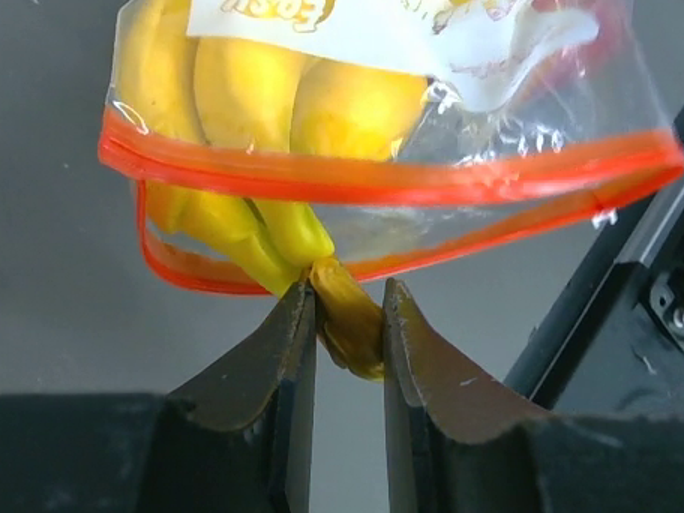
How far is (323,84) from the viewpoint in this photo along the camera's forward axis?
0.15 metres

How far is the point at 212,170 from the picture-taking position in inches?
5.50

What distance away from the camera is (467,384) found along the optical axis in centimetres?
8.4

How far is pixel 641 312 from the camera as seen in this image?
15.72 inches

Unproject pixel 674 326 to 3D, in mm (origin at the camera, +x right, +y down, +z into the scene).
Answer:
(231, 48, 407)

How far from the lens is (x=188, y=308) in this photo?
260 millimetres

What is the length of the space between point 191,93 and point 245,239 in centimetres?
3.9

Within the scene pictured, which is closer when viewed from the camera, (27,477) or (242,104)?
(27,477)

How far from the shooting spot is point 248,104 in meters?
0.14

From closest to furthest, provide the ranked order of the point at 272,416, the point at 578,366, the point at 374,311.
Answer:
the point at 272,416
the point at 374,311
the point at 578,366

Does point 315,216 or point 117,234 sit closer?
point 315,216

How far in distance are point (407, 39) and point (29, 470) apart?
0.15 meters

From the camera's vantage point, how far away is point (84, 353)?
24.0cm

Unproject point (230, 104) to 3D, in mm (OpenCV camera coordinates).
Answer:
(-28, -38, 143)

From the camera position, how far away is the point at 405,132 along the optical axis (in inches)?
6.14

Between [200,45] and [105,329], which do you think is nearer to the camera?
[200,45]

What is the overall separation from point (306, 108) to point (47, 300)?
0.15 meters

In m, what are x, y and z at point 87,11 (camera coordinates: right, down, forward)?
(-0.107, -0.103, 0.238)

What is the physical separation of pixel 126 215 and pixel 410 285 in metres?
0.15

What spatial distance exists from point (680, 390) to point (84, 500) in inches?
18.28

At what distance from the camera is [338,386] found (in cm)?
29.7

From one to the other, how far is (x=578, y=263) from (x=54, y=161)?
0.31m

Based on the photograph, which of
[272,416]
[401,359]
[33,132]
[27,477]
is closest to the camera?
[27,477]
